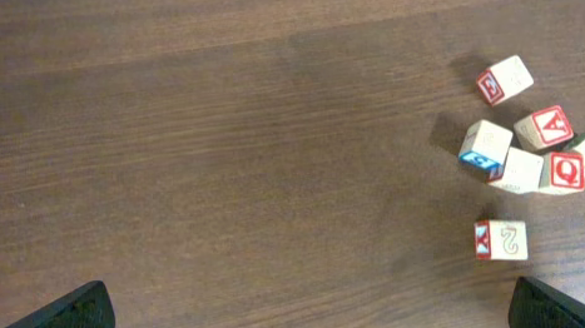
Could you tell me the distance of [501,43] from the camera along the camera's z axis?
0.389m

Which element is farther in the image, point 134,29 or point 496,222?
point 134,29

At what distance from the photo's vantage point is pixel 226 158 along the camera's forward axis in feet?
1.209

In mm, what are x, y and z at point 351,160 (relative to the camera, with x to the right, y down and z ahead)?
(54, -3, 366)

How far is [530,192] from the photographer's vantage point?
358 mm

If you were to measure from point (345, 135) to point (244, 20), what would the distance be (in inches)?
5.91

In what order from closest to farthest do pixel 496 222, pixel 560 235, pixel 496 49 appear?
1. pixel 496 222
2. pixel 560 235
3. pixel 496 49

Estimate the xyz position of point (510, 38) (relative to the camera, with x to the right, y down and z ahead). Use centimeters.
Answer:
(21.7, -12.5, 39.0)

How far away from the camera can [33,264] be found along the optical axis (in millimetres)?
351

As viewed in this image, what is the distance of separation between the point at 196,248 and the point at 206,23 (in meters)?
0.213

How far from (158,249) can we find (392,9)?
31.5cm

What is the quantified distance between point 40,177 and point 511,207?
0.420m

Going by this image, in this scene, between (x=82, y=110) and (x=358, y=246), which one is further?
(x=82, y=110)

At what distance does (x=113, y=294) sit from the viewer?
34.5 centimetres

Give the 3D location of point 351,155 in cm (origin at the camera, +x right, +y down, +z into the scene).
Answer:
(5.4, -0.7, 36.7)

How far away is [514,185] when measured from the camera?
1.095ft

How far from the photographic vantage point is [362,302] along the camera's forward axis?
341mm

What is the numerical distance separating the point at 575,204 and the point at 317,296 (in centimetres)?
24.9

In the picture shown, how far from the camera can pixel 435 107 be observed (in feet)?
1.233

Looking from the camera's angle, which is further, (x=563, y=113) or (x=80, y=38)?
(x=80, y=38)

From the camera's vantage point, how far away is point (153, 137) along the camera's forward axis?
37.3 cm

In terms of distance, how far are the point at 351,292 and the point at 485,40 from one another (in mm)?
274

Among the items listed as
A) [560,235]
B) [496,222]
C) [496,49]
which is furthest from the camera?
[496,49]
